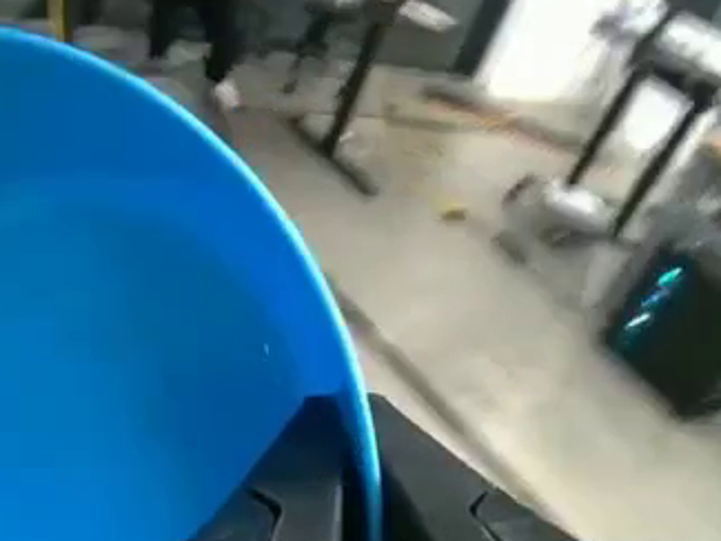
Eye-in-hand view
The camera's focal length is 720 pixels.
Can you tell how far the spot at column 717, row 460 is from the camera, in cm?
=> About 250.0 centimetres from the camera.
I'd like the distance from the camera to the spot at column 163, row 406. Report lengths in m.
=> Its depth is about 0.136 metres.
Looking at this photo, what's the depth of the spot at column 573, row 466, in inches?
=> It's 85.7 inches away.
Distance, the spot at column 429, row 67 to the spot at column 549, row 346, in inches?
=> Around 103.1 inches.
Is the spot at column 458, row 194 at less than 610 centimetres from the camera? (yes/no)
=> yes
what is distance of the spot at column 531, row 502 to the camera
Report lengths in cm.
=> Its depth is about 196.6 centimetres.
